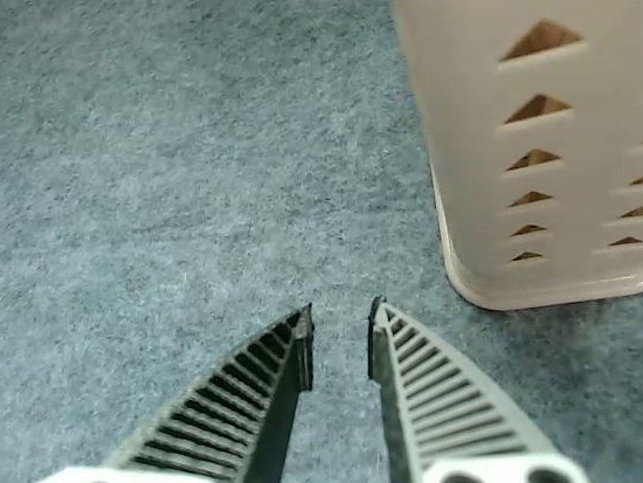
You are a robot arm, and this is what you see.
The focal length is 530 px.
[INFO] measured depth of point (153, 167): 0.26 m.
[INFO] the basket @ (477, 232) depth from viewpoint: 0.14 m.
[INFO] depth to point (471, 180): 0.12 m.
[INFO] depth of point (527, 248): 0.14 m.
